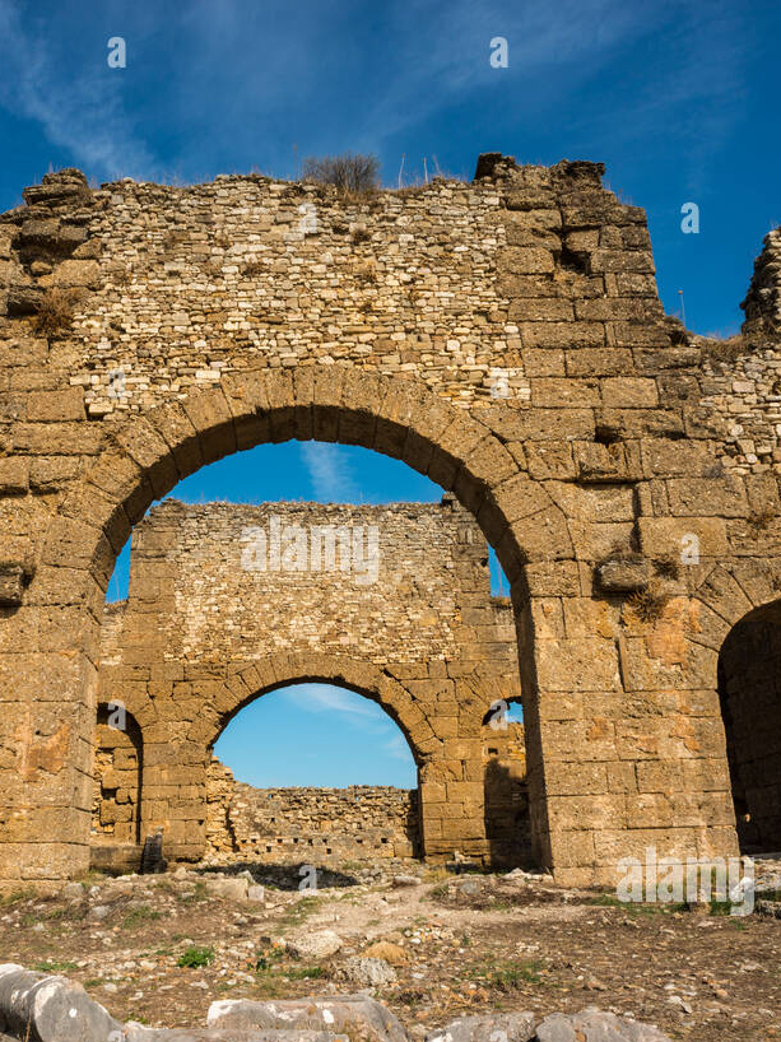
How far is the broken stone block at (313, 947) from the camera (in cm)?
555.5
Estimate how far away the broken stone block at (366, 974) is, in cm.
489.5
